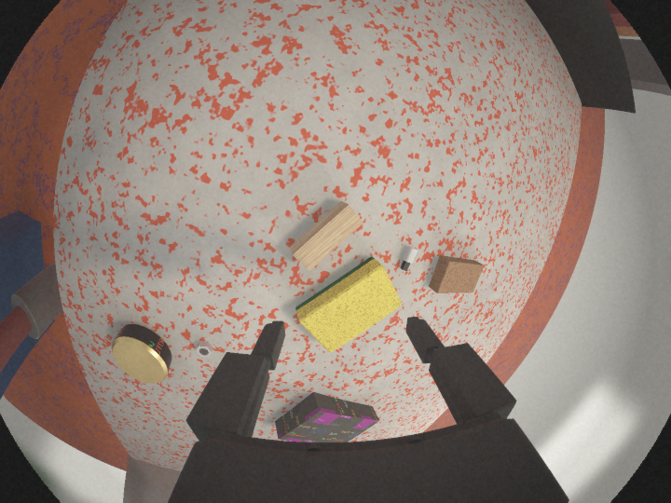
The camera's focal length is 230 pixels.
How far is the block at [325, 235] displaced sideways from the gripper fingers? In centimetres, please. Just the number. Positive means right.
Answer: -1.6
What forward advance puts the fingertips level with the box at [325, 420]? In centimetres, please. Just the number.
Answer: 10.4
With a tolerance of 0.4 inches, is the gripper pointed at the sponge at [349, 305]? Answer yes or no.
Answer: No.
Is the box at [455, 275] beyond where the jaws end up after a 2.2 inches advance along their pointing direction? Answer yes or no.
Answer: Yes.
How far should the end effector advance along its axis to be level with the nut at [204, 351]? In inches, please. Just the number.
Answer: 2.8
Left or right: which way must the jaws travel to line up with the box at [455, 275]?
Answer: right
